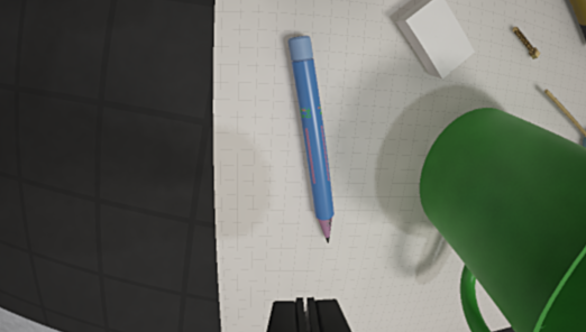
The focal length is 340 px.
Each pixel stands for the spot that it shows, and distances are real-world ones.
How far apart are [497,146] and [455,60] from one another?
4.5 centimetres

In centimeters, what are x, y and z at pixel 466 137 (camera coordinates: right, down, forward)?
(8.5, -1.4, 15.3)

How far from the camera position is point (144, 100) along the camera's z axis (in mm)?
152

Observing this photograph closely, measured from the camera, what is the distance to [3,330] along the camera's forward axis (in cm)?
140.2

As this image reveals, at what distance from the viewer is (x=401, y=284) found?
21.1 cm

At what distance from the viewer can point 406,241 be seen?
0.648ft

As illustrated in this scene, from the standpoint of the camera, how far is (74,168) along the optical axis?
16.1cm

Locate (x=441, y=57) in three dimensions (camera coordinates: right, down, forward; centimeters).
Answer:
(7.0, -5.0, 14.5)

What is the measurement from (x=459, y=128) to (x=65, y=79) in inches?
8.04

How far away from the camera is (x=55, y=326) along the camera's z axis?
206mm

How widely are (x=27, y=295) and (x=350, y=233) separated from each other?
0.797 feet

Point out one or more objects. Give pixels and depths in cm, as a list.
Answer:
- pen (312,129): 15.5 cm
- mug (538,229): 9.4 cm
- block (436,36): 14.1 cm
- bolt (527,43): 15.3 cm

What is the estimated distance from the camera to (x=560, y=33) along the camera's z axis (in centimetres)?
15.7

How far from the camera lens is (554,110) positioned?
0.575ft

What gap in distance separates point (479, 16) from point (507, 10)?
0.070 ft
